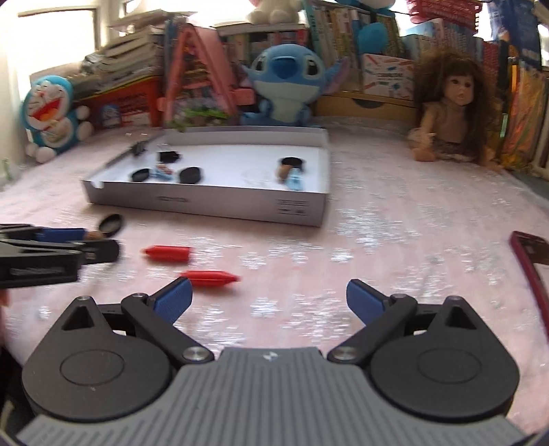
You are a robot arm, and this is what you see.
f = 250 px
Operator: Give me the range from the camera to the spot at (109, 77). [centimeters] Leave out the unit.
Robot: 51.5
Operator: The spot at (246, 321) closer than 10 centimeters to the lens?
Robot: No.
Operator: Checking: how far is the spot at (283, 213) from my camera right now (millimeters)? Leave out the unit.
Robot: 233
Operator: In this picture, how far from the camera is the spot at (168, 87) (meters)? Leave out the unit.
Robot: 0.450
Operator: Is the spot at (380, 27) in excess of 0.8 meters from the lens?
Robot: No.
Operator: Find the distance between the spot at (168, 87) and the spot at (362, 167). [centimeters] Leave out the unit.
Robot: 40.9
